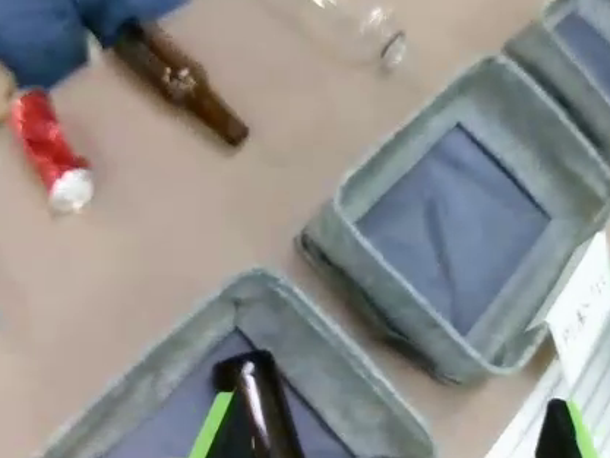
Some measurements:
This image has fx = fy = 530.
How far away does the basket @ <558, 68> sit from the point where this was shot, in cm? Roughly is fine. 58 centimeters
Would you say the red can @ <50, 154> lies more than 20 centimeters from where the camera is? yes
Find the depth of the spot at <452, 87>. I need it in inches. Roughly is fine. 20 inches
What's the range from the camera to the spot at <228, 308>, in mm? 427 millimeters
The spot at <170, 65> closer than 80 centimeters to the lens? yes
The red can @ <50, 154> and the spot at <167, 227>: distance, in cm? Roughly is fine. 14 centimeters
